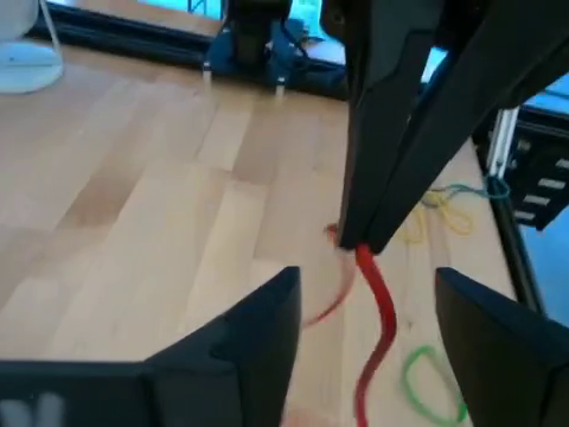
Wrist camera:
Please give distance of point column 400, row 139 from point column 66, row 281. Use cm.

Around 34.6 cm.

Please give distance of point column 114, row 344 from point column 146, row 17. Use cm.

Around 53.8 cm.

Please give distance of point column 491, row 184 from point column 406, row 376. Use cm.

Around 30.6 cm.

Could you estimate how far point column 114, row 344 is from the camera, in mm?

320 mm.

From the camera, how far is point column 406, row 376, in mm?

323 mm from the camera.

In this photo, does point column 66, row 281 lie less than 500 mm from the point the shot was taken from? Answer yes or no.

yes

